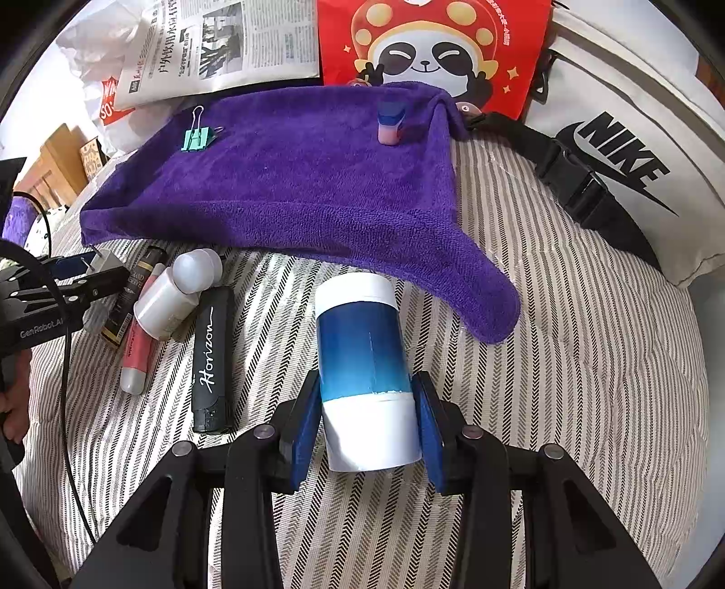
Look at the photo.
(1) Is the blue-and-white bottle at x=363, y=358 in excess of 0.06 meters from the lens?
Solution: yes
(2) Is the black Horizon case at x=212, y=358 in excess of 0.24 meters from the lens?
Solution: no
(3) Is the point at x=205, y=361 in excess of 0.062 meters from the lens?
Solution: yes
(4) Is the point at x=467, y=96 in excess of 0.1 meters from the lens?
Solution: yes
